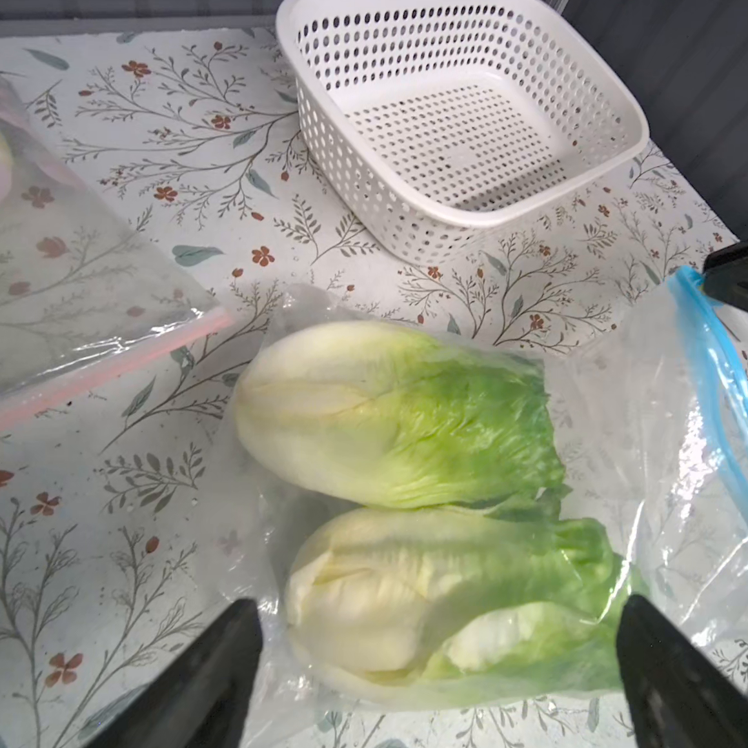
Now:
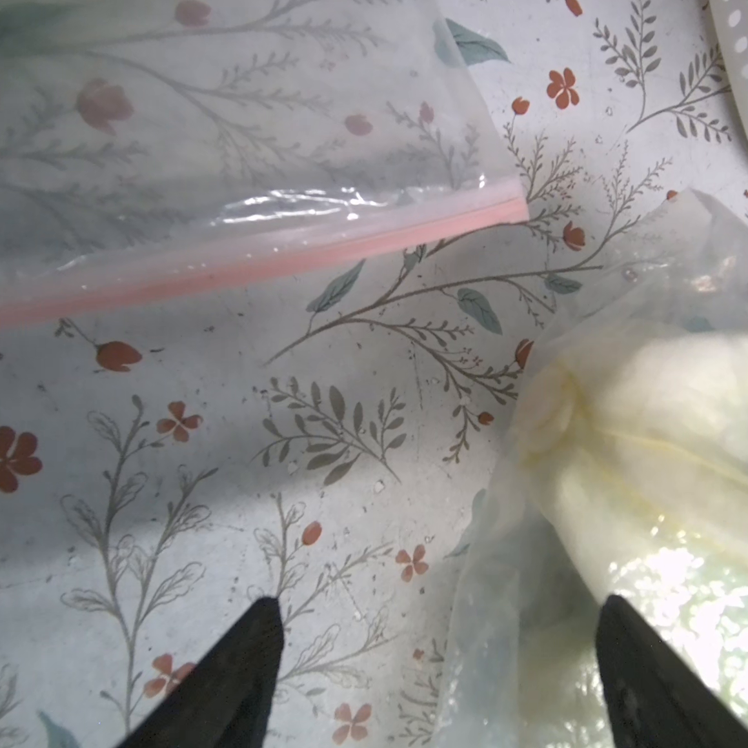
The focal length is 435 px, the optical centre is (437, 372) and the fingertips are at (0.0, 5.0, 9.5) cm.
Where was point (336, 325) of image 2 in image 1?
[143, 419]
